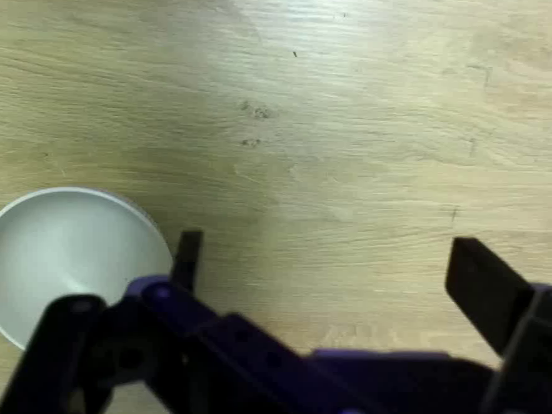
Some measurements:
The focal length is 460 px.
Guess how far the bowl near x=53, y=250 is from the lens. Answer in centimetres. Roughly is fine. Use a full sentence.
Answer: From where the picture was taken, the bowl near x=53, y=250 is about 39 centimetres away.
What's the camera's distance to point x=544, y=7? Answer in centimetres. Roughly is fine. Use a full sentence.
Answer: From where the picture was taken, point x=544, y=7 is about 39 centimetres away.
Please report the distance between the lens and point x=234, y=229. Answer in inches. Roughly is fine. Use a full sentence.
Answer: The range from the camera to point x=234, y=229 is 16 inches.
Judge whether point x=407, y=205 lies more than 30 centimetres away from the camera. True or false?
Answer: true
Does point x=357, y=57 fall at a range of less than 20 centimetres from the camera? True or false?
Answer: false
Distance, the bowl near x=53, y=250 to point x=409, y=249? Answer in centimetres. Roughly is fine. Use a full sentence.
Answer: The straight-line distance between the bowl near x=53, y=250 and point x=409, y=249 is 33 centimetres.
